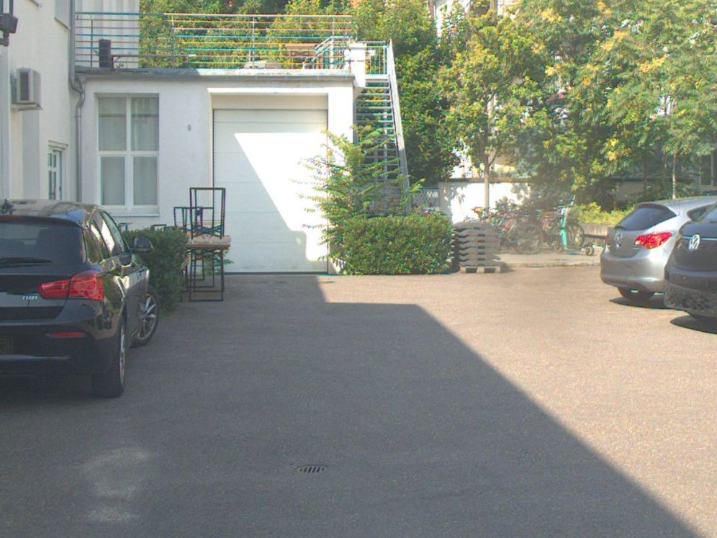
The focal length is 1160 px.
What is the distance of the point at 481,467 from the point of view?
6848 mm

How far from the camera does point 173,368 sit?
10.6m

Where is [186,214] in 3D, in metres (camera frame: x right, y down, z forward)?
(-3.03, -0.93, 20.69)

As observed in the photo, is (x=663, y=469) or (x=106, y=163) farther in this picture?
(x=106, y=163)

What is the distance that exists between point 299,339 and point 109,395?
12.8ft

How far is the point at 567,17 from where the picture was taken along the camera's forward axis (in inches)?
1222

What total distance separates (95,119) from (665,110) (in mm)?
16202

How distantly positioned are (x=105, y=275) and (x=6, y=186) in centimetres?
1029

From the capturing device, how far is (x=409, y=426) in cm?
814

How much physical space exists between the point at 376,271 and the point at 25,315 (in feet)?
47.6

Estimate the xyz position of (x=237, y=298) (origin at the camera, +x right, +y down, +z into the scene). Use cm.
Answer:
(-181, 42, 1758)

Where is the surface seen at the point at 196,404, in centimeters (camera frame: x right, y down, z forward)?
(-123, 98, 896)

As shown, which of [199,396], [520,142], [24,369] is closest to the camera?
[24,369]

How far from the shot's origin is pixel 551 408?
8667 mm

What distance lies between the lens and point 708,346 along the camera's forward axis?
12.2m

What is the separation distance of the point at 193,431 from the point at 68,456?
34.8 inches

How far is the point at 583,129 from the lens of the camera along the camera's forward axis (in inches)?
1235

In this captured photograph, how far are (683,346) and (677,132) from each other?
55.8ft

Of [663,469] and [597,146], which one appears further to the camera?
[597,146]

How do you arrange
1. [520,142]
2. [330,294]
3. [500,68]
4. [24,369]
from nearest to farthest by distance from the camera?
[24,369]
[330,294]
[500,68]
[520,142]

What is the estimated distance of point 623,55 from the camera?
3016 cm

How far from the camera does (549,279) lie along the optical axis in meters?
21.9

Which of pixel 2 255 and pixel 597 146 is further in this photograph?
pixel 597 146
